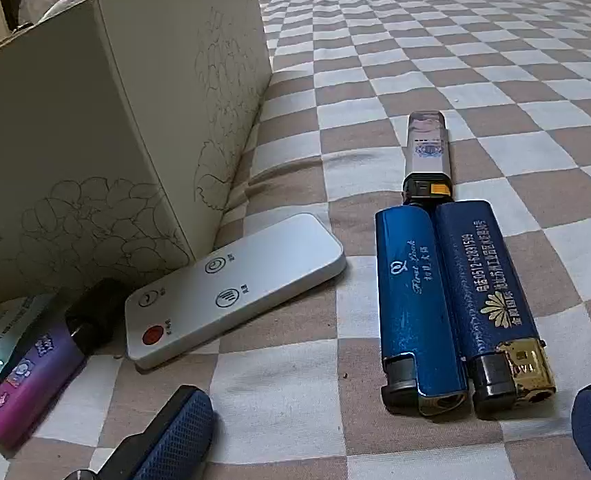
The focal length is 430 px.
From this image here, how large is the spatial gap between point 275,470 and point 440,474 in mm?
40

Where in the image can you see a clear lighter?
(427, 156)

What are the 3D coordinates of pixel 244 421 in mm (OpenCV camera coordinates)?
(-16, 49, 108)

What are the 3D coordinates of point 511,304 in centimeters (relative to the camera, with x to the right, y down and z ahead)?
(5.9, 1.8, 10.5)

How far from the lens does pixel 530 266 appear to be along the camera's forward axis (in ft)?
0.411

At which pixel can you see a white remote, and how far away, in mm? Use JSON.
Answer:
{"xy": [235, 296], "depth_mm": 142}

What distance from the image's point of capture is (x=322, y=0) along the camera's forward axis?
58.4 cm

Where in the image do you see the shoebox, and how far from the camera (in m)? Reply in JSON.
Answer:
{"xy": [67, 158], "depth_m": 0.134}

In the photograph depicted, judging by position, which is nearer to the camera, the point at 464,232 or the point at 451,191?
the point at 464,232

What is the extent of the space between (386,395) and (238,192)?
0.139 metres

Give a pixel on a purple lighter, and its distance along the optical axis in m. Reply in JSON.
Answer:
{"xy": [35, 380], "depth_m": 0.126}

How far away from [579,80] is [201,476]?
32.0 cm

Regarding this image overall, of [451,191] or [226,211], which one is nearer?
[451,191]

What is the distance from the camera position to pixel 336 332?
12.5 centimetres

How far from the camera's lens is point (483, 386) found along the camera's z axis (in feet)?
0.297

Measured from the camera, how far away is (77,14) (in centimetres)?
10.2

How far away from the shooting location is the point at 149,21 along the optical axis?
132 mm

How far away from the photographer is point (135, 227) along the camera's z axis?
15.3 centimetres

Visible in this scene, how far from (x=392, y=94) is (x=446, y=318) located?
0.191 m

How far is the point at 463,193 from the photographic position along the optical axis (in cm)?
16.5

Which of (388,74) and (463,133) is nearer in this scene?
(463,133)
